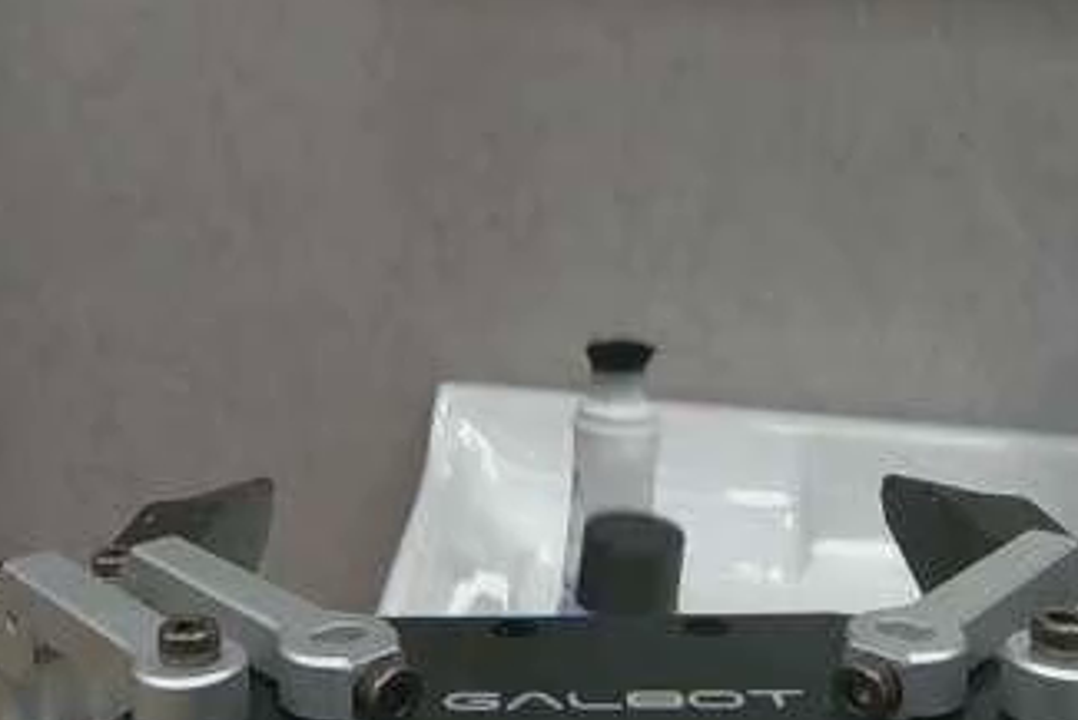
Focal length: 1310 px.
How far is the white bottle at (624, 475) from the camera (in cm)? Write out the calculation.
Actual size ~ 3.4 cm
Edges: (576, 472), (655, 478)
Size in the image = sqrt((655 - 576)**2 + (478 - 472)**2) = 79 px
Depth = focal length * actual size / size in the image = 1310 * 3.4 / 79 = 56.4 cm
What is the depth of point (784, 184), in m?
0.750
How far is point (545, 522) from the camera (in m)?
0.710
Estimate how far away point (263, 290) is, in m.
0.770
